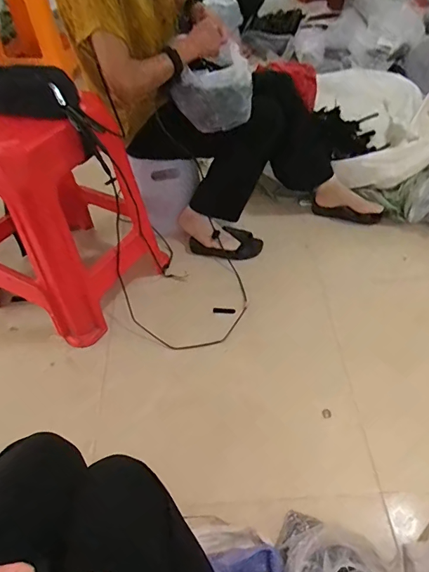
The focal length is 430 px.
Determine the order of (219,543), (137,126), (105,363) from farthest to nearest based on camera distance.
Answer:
(137,126), (105,363), (219,543)

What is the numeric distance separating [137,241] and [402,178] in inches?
31.56

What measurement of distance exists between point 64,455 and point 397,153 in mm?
1237

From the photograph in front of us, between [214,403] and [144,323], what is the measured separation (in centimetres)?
28.1

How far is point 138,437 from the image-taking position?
0.912 m

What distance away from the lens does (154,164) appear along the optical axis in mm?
1271

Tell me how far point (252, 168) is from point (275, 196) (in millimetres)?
131

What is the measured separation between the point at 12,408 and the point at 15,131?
0.581m

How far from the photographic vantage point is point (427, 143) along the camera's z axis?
1326 mm

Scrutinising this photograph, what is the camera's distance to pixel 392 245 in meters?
1.283

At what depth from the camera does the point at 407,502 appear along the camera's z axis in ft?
2.547

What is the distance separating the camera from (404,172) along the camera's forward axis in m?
1.303

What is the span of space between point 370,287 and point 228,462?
664mm

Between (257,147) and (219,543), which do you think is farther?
(257,147)

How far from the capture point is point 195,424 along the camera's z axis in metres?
0.928

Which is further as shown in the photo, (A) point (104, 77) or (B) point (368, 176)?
(B) point (368, 176)

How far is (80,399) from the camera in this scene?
3.203 feet

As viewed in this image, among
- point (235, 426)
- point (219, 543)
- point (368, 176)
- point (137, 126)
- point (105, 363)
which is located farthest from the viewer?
point (368, 176)

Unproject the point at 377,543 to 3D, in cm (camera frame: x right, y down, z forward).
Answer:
(29.8, 47.0, 71.8)

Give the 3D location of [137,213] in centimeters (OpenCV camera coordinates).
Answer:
(-20.5, -18.3, 117.3)

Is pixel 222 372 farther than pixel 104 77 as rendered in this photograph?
No

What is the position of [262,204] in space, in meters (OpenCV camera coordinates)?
(0.149, -0.243, 1.374)

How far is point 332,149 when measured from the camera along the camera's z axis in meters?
1.394
